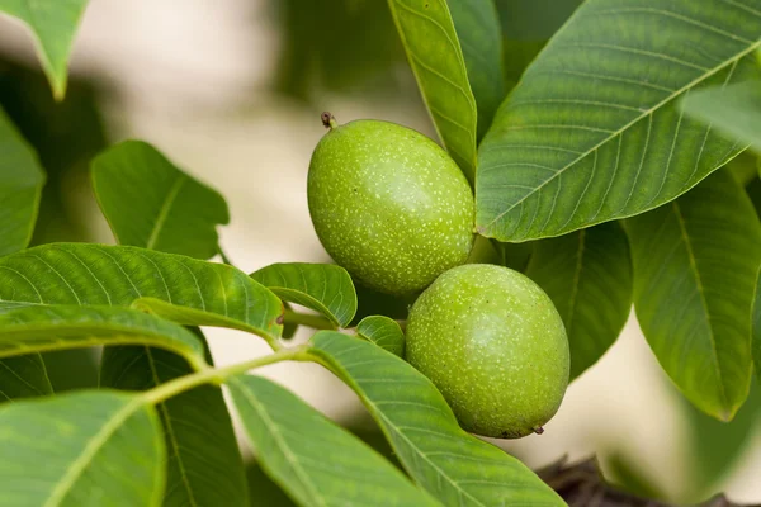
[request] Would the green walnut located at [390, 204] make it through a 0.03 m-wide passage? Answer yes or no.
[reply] no
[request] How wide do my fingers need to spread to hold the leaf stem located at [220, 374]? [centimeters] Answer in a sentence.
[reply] The leaf stem located at [220, 374] is approximately 0.3 cm in width.
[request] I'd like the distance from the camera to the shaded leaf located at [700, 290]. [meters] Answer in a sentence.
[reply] The shaded leaf located at [700, 290] appears at a camera distance of 0.406 m.
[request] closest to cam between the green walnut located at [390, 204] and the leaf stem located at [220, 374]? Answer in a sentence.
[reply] Of the leaf stem located at [220, 374] and the green walnut located at [390, 204], the one nearer the lens is the leaf stem.
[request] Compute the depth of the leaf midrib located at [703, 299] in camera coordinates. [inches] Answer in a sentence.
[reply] Seen from the camera, the leaf midrib located at [703, 299] lies at a depth of 16.0 in.
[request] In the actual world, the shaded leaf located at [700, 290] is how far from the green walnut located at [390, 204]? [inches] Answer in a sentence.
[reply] The real-world distance between the shaded leaf located at [700, 290] and the green walnut located at [390, 204] is approximately 4.2 in.
